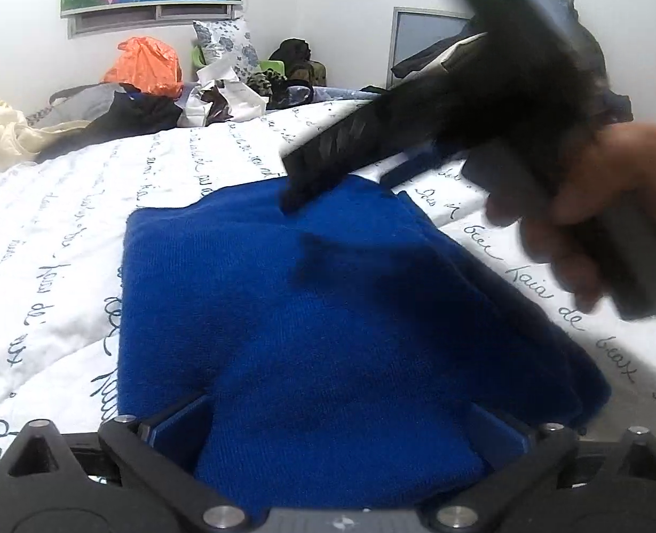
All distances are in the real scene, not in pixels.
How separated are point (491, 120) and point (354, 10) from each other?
270.2cm

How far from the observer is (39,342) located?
175 mm

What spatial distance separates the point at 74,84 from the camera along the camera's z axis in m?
1.645

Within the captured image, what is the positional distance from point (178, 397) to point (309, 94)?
977 millimetres

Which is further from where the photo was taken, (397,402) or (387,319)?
(387,319)

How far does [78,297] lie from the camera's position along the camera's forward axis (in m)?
0.212

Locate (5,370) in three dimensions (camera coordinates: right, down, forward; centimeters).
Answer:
(-17.7, 5.0, 15.7)

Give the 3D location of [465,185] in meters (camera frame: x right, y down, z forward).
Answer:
(0.144, -0.088, 0.397)

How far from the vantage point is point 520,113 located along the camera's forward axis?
0.138 m

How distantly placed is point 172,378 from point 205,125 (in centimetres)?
71.7

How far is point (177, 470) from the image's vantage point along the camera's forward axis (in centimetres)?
6.9

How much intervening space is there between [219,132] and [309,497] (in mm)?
585

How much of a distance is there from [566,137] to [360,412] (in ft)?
0.432

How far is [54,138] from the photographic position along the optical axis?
0.588m

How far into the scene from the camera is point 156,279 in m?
0.172

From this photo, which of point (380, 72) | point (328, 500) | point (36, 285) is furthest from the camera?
point (380, 72)

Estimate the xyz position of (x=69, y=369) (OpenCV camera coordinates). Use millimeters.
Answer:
(-132, 48, 165)

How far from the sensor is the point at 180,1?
1.874 meters

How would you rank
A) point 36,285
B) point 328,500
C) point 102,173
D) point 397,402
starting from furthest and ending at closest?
point 102,173 > point 36,285 > point 397,402 > point 328,500

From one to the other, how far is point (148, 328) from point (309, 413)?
7.4cm

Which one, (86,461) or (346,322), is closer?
(86,461)

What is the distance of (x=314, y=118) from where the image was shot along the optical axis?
68.0 cm

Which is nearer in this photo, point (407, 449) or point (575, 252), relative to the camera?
point (407, 449)
